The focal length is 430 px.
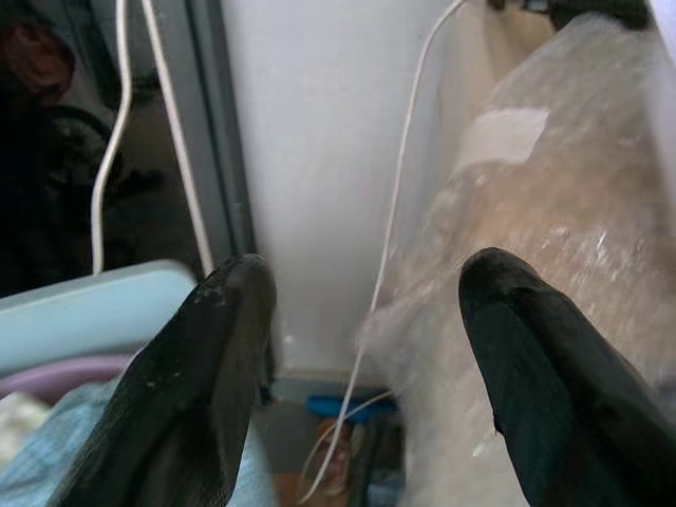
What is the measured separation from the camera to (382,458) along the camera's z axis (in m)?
0.842

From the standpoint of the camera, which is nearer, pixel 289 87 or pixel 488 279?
pixel 488 279

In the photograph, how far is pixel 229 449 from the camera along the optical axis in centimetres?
6.9

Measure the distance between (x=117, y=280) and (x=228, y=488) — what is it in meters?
0.363

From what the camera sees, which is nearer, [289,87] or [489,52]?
[489,52]

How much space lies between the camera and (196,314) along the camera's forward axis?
0.071 m

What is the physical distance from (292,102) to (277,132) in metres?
0.055

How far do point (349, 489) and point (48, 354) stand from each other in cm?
66.7

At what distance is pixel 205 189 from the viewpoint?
0.721 m

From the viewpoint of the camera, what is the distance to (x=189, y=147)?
2.218 ft

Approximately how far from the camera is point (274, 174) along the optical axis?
74.3 centimetres

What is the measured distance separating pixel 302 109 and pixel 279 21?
0.412 ft

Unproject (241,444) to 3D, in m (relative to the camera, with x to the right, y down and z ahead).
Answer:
(-0.018, 0.034, 0.076)

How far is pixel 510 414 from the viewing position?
0.251ft

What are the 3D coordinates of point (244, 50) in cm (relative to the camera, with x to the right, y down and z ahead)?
(-14.4, -30.0, 63.0)

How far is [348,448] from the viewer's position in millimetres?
889

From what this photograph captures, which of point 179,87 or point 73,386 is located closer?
point 73,386
